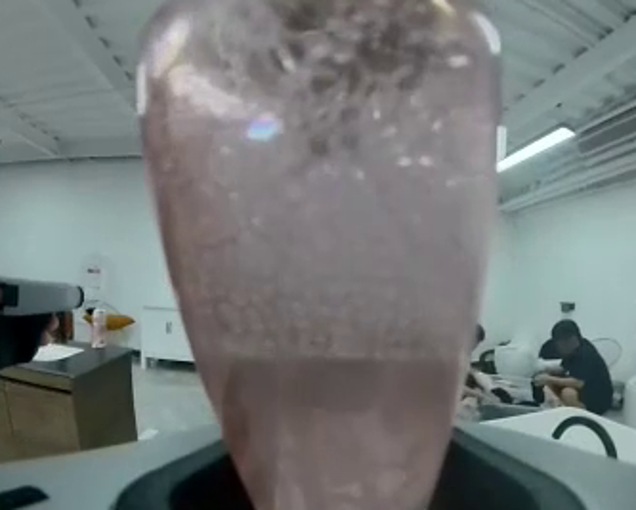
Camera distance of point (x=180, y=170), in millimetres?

Approximately 91 mm.

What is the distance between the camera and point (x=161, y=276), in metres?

Approximately 3.657 m.

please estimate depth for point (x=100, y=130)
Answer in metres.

Approximately 3.303 m.

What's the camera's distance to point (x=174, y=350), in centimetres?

Approximately 307.8 cm.

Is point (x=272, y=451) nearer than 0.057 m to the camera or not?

No.

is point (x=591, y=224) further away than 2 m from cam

Yes.

